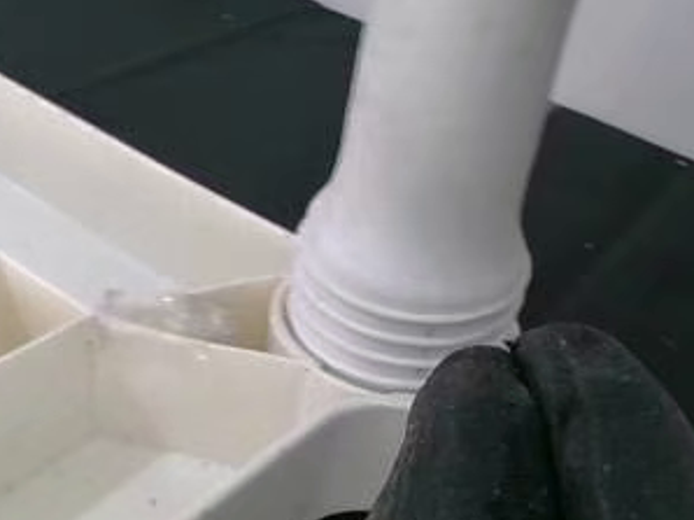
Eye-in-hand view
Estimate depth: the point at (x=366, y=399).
20.7 centimeters
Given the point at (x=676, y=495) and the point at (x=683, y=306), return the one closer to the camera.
the point at (x=676, y=495)
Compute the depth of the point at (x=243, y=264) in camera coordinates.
25.9 centimeters
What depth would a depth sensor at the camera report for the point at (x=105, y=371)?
22.5 centimeters
